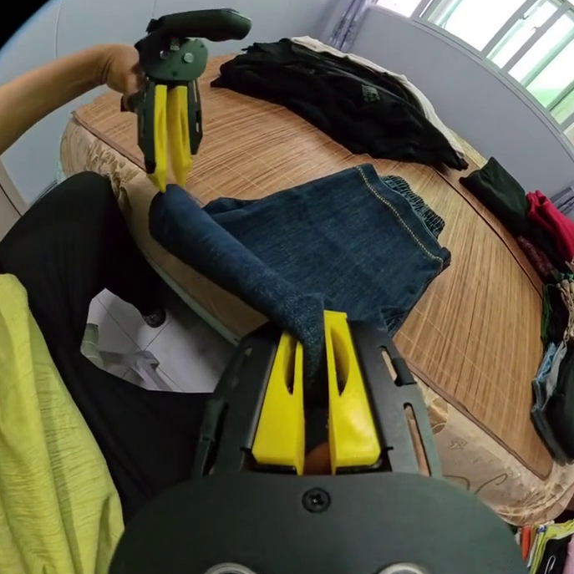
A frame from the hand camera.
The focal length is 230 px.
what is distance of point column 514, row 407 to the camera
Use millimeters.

Close to 444 millimeters.

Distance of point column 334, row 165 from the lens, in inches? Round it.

It's 27 inches away.

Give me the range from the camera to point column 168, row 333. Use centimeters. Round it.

Looks like 104 centimeters.

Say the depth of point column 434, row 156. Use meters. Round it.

0.85 meters from the camera.

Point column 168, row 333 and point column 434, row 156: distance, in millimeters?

About 1479 millimeters, straight-line.

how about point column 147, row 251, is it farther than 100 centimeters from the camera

No

